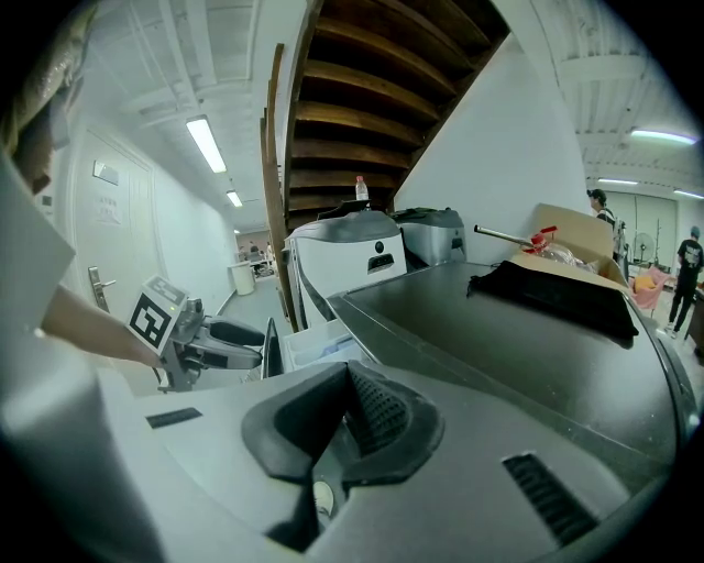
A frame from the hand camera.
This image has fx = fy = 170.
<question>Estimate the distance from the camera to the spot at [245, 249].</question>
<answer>3.88 metres</answer>
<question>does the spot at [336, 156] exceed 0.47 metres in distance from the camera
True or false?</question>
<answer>true</answer>
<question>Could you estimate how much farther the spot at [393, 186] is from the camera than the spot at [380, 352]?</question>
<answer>1.48 metres</answer>
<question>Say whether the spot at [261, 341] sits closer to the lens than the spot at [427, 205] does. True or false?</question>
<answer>true</answer>
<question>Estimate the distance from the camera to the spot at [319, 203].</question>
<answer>1.57 metres</answer>
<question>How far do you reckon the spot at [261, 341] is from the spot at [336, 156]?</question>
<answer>1.37 metres</answer>
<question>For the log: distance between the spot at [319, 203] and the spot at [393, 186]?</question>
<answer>0.83 metres</answer>
